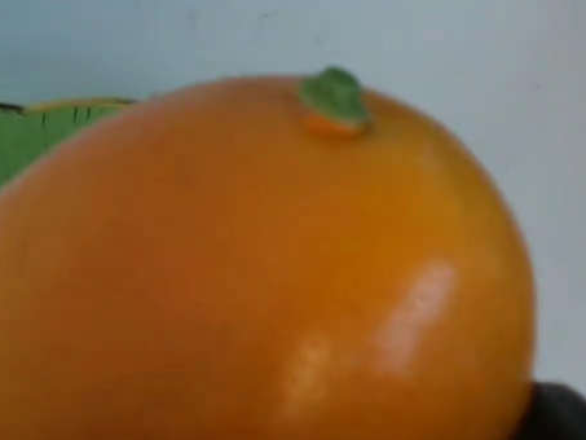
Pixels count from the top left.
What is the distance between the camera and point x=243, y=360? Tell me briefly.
The range from the camera to point x=243, y=360 is 9.2 centimeters.
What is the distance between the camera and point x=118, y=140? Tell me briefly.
The range from the camera to point x=118, y=140 is 10.3 centimeters.
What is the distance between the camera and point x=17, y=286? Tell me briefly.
The range from the camera to point x=17, y=286 is 9.9 centimeters.
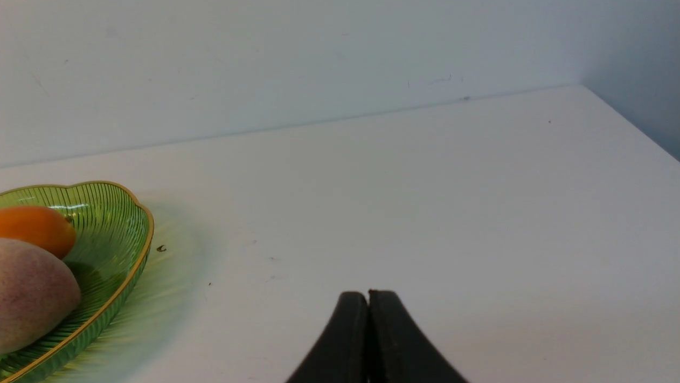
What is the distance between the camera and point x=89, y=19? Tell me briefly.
The range from the camera to point x=89, y=19 is 50.7 centimeters.
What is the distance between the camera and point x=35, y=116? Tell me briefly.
The range from the camera to point x=35, y=116 is 56.7 centimeters.
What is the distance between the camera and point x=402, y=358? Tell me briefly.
The range from the camera to point x=402, y=358 is 8.3 centimeters.
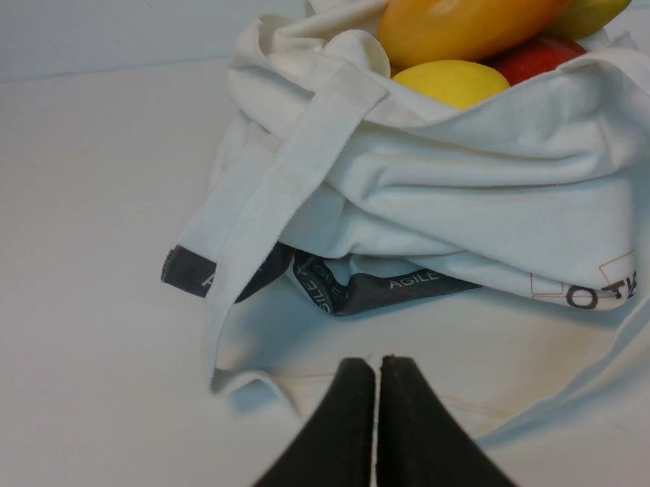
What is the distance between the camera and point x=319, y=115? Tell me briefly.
The range from the camera to point x=319, y=115 is 26.0 centimeters.
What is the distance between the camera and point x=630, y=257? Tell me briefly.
The range from the camera to point x=630, y=257 is 26.7 centimeters.
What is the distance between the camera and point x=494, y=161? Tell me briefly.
The range from the camera to point x=494, y=161 is 25.9 centimeters.
